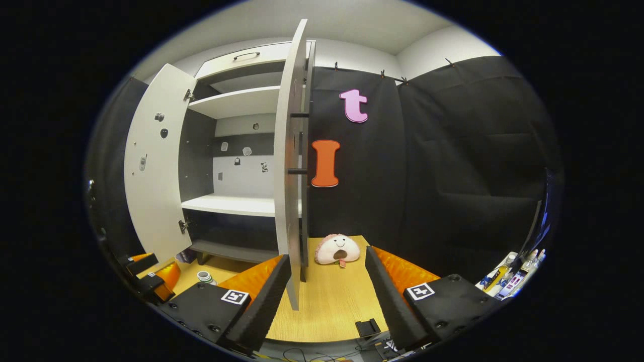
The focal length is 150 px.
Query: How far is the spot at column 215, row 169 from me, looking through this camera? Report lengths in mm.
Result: In this image, the depth of the spot at column 215, row 169 is roughly 668 mm.
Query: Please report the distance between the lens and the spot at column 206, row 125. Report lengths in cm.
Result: Seen from the camera, the spot at column 206, row 125 lies at a depth of 51.4 cm.
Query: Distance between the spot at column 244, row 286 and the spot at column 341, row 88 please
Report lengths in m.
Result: A straight line from the spot at column 244, row 286 to the spot at column 341, row 88 would be 1.070 m long.
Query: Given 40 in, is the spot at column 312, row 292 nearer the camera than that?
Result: yes
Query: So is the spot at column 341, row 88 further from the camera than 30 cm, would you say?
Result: yes
